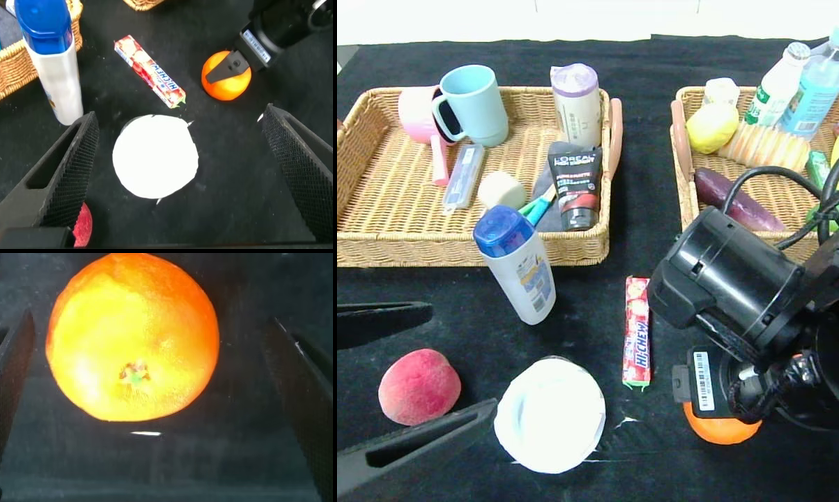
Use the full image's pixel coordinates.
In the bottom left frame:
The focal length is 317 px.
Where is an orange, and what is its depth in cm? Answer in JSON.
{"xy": [133, 336], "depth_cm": 11.2}
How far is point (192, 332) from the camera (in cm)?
11.4
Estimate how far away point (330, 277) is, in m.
0.151
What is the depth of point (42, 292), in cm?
15.7
